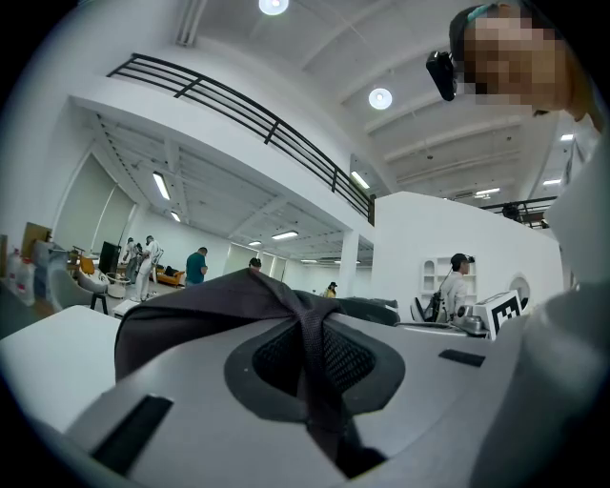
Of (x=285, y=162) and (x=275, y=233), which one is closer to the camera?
(x=285, y=162)

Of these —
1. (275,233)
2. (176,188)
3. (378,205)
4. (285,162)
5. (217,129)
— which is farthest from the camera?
(275,233)

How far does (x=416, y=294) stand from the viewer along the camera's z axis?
2.377m

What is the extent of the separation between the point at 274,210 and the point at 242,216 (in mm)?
1438

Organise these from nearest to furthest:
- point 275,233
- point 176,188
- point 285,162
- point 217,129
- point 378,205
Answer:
point 217,129 → point 285,162 → point 176,188 → point 378,205 → point 275,233

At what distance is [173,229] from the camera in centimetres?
432.0

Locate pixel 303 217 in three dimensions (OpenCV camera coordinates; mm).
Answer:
(-49, -559, 3157)

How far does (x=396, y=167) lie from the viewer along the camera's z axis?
4844 millimetres

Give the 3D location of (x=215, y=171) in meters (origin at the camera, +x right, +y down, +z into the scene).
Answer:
(-1.479, -1.186, 2.007)

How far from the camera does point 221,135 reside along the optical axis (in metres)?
1.290

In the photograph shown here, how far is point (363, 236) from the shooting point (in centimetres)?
303.6

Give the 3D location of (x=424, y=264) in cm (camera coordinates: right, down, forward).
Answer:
(239.5, 43.6, 241.1)

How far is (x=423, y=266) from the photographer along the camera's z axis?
2391mm

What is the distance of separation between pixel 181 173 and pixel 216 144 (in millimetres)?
1535

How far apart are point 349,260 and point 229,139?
2.666 m

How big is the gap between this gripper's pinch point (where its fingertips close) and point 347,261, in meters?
2.712

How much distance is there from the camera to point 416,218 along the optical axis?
276.8cm

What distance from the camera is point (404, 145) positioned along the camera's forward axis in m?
3.886

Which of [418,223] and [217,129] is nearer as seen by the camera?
[217,129]

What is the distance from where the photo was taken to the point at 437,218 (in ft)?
8.088

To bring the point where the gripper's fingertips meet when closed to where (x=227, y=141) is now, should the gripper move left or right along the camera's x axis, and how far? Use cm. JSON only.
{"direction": "left", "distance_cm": 91.1}

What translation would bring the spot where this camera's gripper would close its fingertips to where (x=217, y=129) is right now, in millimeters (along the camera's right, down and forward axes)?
(-1024, -1372, 1143)

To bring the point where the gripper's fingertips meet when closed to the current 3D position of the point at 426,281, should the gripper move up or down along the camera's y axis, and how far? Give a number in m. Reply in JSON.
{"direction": "down", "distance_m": 0.719}

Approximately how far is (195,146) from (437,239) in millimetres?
4262

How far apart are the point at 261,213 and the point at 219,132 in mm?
1860

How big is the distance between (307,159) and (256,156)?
1092mm

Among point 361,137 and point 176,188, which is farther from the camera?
point 361,137
